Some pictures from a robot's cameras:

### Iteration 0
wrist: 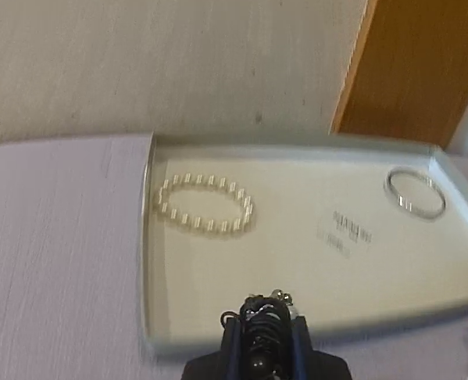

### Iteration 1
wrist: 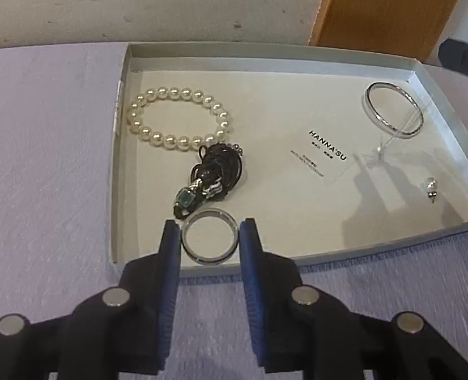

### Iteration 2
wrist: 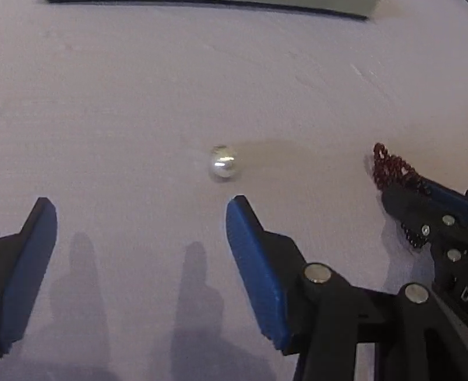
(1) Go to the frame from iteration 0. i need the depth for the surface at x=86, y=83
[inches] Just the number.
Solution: 12.7
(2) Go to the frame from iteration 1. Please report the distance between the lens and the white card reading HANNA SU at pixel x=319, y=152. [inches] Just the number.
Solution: 10.2
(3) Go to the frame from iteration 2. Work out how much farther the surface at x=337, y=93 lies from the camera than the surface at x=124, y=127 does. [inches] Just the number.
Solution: 2.6
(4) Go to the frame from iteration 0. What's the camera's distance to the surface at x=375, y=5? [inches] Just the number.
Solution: 11.1
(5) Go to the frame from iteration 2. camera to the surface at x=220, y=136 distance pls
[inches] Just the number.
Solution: 7.3
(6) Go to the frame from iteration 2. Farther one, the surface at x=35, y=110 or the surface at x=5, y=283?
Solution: surface at x=35, y=110
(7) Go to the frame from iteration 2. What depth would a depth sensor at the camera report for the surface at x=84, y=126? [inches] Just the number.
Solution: 6.3
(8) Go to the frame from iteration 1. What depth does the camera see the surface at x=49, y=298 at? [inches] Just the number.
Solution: 6.8
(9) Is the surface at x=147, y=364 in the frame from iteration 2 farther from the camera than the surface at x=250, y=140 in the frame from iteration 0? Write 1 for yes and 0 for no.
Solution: 0
